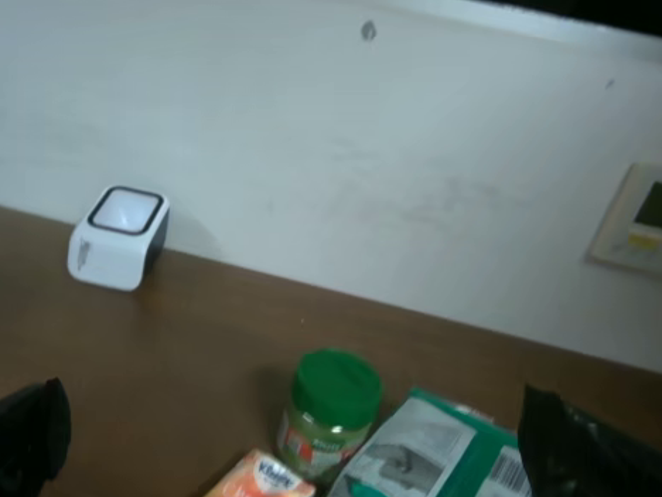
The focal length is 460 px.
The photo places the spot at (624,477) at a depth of 0.071 metres.
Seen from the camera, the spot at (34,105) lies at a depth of 0.583 metres.
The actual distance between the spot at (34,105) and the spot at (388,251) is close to 0.522 metres.
